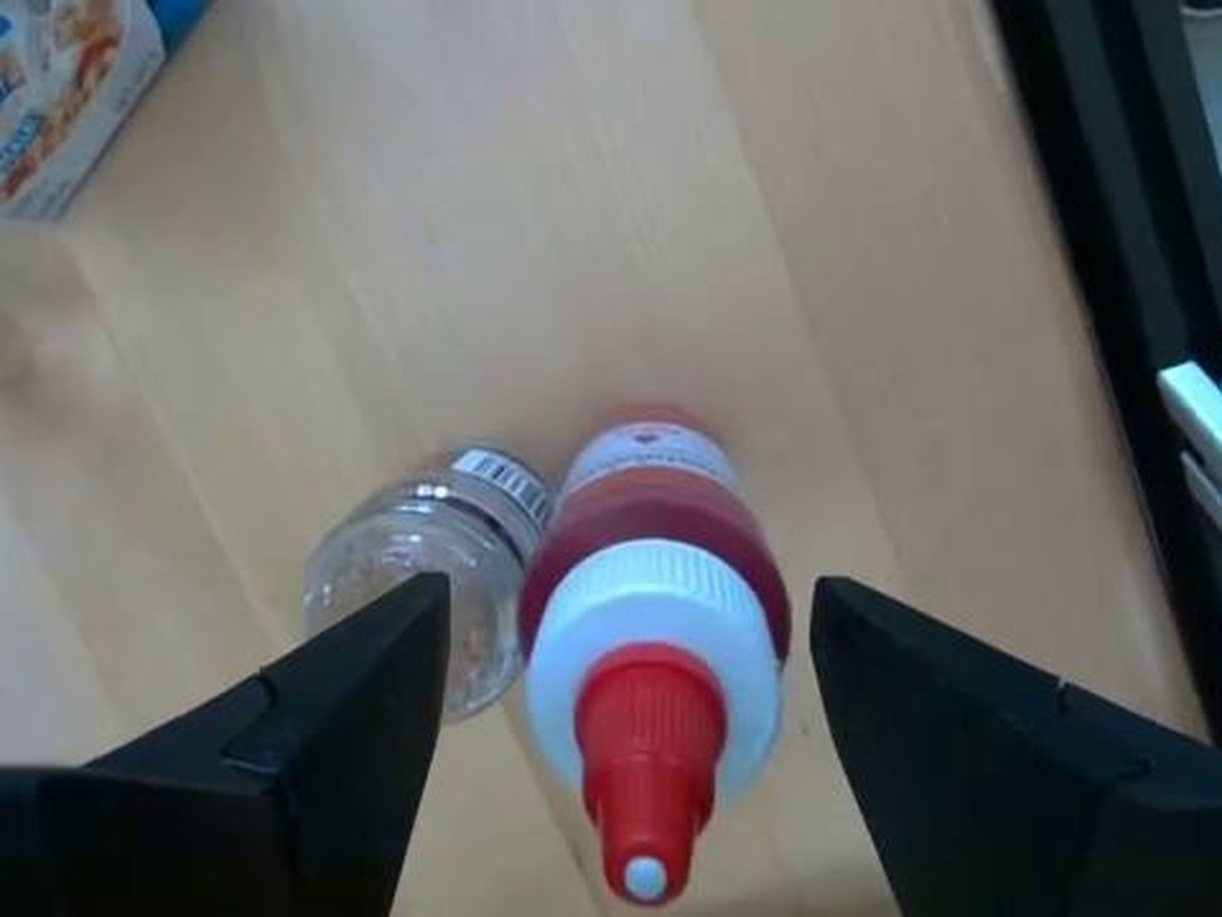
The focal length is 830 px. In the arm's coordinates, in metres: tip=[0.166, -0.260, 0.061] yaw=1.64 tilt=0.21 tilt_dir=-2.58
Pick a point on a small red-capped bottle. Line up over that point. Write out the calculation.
Small red-capped bottle: at (655, 597)
Where the gripper would land: (628, 610)
Offset right in the picture: about 0.004 m
Offset up in the picture: about 0.010 m
Picture right, in the arm's axes = (cos(yaw), sin(yaw)) = (cos(1.64), sin(1.64)) = (-0.069, 0.998)
Picture up, in the arm's axes = (-sin(yaw), cos(yaw)) = (-0.998, -0.069)
Move = offset right * picture right + offset up * picture up = 0.004 * (-0.069, 0.998) + 0.010 * (-0.998, -0.069) = (-0.010, 0.003) m
Goal = tip + move = (0.166, -0.260) + (-0.010, 0.003) = (0.156, -0.257) m
Distance to move = sqrt((-0.010)^2 + 0.003^2) = 0.010 m
Lined up to begin with (within 0.02 m)? 0.010 < 0.02, so yes
